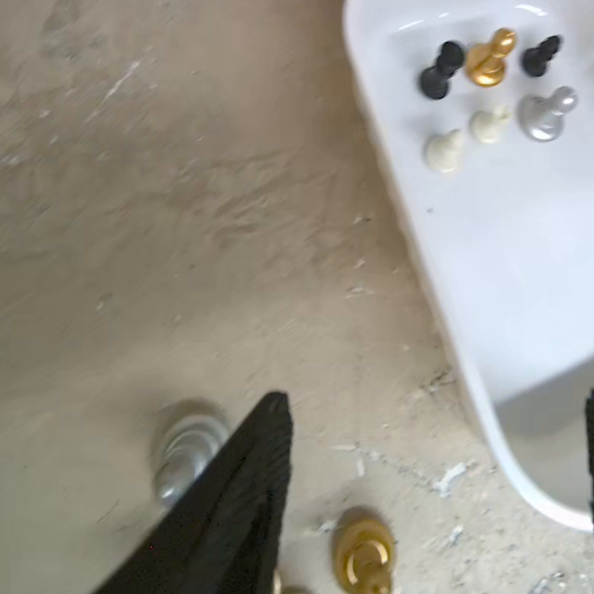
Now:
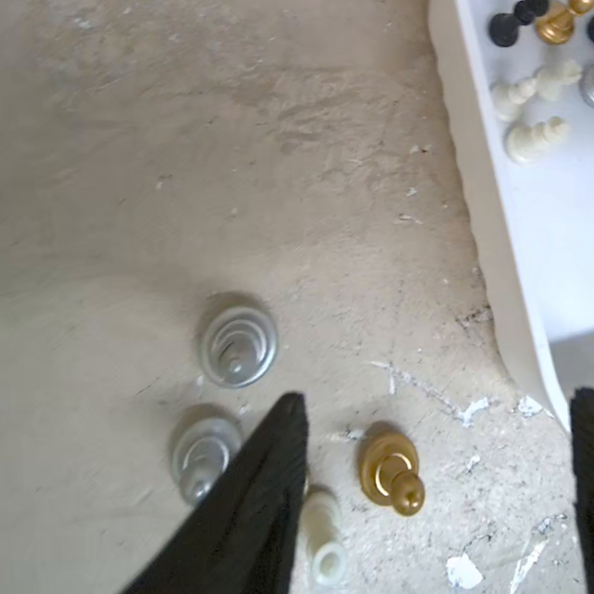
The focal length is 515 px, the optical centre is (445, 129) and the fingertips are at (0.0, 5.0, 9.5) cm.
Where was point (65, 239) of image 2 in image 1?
[10, 378]
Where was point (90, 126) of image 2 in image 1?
[27, 260]
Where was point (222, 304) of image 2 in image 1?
[174, 415]
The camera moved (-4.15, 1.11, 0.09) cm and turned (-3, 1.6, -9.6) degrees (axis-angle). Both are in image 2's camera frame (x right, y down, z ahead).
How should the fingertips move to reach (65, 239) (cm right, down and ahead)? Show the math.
Same point in image 1: (10, 378)
Lens distortion: small
Without the rotation = (10, 378) rotated by (3, -1.6, 9.6) degrees = (-40, 275)
Disparity in x = -40 - 65 = -105 px
Pixels from centre = -40 - 445 = -485 px
Depth = (focal length * move right - pixels from centre * move ahead) / disparity = (515 * (-4.15) - (-485) * 0.09) / (-105) = (-2137.25 - (-43.65)) / (-105) = -2093.6 / (-105) = 19.9 cm
Right of the camera ~ -14.7 cm
Down from the camera ~ 4.0 cm
Offset = (right, down, depth) - fingertips = (-14.7, 4.0, 19.9) - (0.0, 5.0, 9.5) = (-14.7, -1.0, 10.4) cm
Between the fingers? no
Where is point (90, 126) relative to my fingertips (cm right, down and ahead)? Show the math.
Same point in image 1: (27, 260)
Lens distortion: small
Without the rotation = (27, 260) rotated by (3, -1.6, 9.6) degrees = (-8, 161)
Disparity in x = -8 - 90 = -98 px
Pixels from centre = -8 - 445 = -453 px
Depth = (focal length * move right - pixels from centre * move ahead) / disparity = (515 * (-4.15) - (-453) * 0.09) / (-98) = (-2137.25 - (-40.77)) / (-98) = -2096.48 / (-98) = 21.4 cm
Right of the camera = (x - centre x) * depth / focal length = (90 - 445) * 21.4 / 515 = -14.8 cm
Down from the camera = (y - centre y) * depth / focal length = (126 - 129) * 21.4 / 515 = -0.1 cm
Offset = (right, down, depth) - fingertips = (-14.8, -0.1, 21.4) - (0.0, 5.0, 9.5) = (-14.8, -5.1, 11.9) cm
Between the fingers? no
